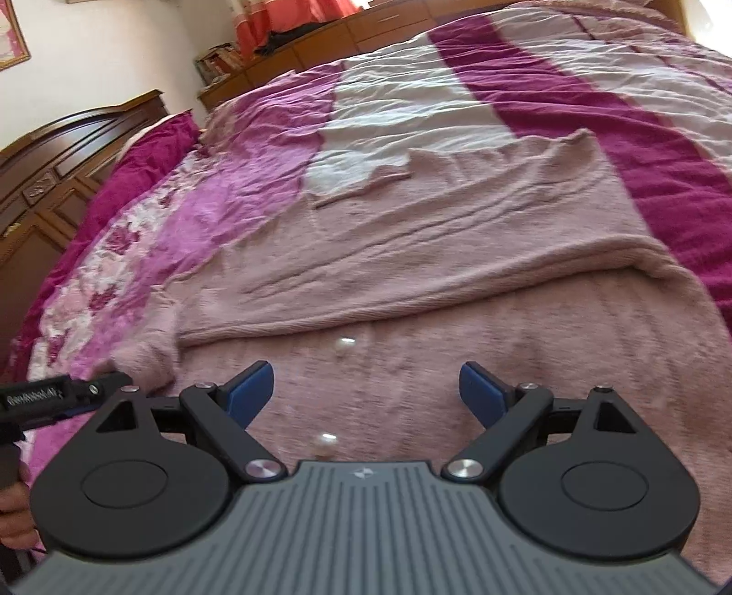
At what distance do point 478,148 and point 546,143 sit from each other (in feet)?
0.232

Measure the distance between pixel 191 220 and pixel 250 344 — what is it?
0.387 m

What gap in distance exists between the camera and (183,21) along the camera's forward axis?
1827 mm

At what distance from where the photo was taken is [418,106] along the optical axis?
52.1 cm

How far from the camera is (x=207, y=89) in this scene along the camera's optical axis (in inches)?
78.20

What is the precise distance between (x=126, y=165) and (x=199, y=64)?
175.5cm

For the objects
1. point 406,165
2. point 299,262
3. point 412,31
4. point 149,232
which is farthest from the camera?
point 412,31

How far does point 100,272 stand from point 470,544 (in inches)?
33.70

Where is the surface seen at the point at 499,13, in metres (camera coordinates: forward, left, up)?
(0.644, -0.361, 0.729)

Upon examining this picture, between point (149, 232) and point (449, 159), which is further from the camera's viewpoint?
point (149, 232)

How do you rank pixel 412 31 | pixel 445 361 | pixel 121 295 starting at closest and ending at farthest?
pixel 445 361
pixel 121 295
pixel 412 31

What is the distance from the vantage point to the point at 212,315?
294 mm

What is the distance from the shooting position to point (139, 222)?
778 mm

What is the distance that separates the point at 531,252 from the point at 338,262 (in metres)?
0.144

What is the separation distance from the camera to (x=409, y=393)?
0.167 meters

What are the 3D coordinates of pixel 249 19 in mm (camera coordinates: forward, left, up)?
(1795, 833, 1909)

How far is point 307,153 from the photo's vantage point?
0.562m

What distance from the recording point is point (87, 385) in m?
0.158

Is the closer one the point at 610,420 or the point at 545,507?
the point at 545,507

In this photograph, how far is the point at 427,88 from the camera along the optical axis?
0.529m

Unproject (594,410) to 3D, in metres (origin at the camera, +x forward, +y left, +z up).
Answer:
(0.069, -0.059, -0.032)

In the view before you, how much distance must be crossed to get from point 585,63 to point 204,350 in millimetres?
690

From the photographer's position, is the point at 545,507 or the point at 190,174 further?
the point at 190,174
